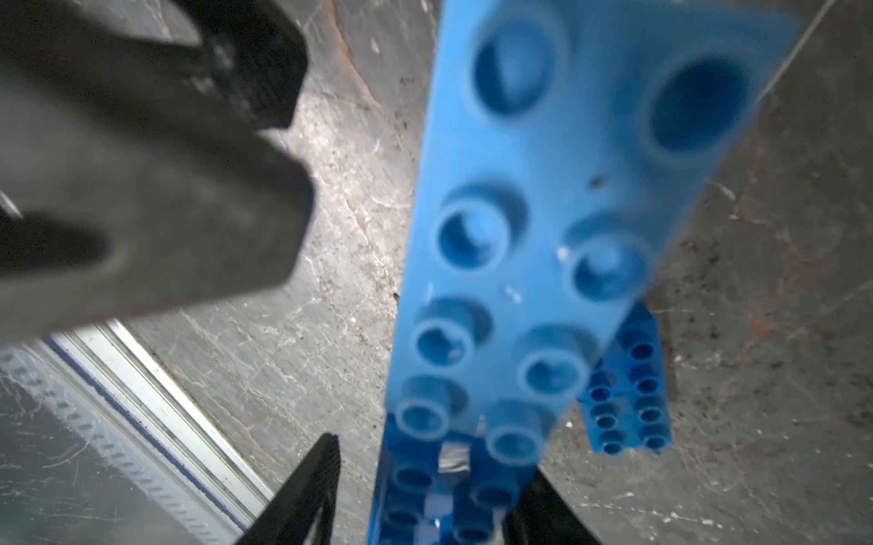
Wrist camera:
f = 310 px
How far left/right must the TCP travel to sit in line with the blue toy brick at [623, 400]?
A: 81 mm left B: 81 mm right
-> B
